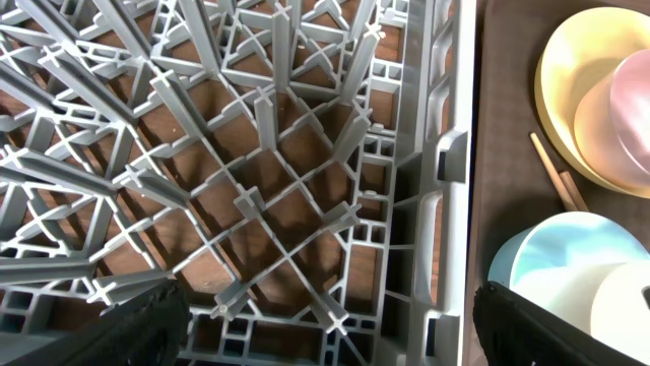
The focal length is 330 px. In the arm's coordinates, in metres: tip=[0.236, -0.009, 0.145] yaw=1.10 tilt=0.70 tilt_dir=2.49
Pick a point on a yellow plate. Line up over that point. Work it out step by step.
Yellow plate: pixel (603, 34)
Going straight down, the gripper lands at: (295, 277)
Error right in the picture ≈ 0.286 m
Error up in the picture ≈ 0.225 m
Picture right, in the arm's axes = (cos(yaw), sin(yaw)) = (cos(1.10), sin(1.10)) = (0.454, 0.891)
Picture up, in the arm's axes = (-sin(yaw), cos(yaw)) = (-0.891, 0.454)
Move = error right × picture right + error up × picture up = 0.286 × (0.454, 0.891) + 0.225 × (-0.891, 0.454) = (-0.071, 0.357) m
Goal = tip + move = (0.236, -0.009) + (-0.071, 0.357) = (0.165, 0.348) m
Length of the move = √((-0.071)² + 0.357²) = 0.364 m
Already lined up (within 0.02 m)? 0.364 ≥ 0.02, so no
